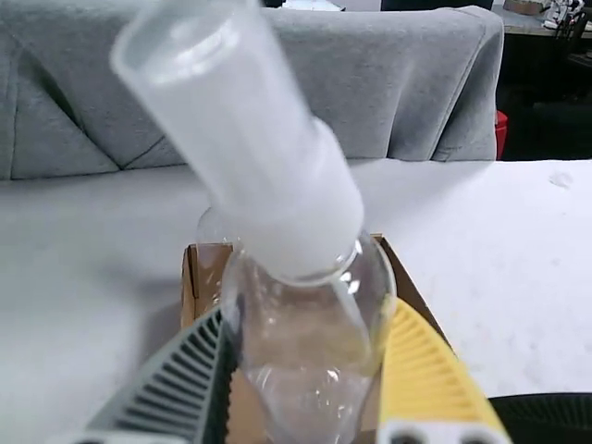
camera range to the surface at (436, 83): 16.3 inches
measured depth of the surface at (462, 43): 15.0 inches
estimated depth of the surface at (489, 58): 16.1 inches
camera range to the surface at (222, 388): 3.6 inches
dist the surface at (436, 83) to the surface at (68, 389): 15.7 inches
